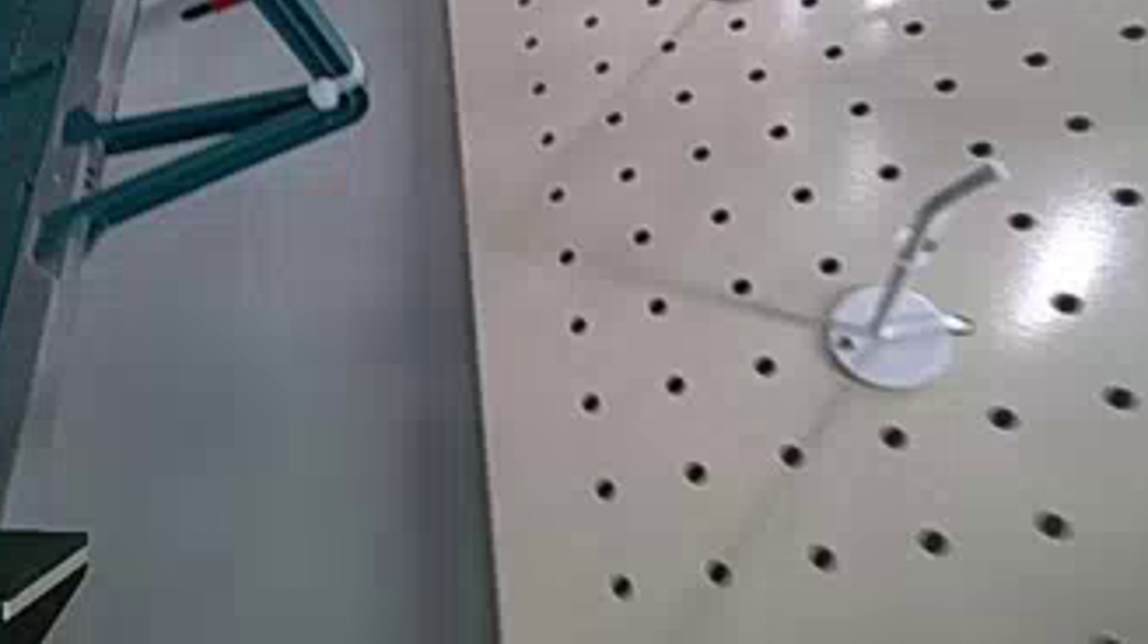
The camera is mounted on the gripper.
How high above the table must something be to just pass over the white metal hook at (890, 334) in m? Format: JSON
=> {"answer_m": 0.069}
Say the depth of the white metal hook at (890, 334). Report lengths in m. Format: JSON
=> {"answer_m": 0.231}
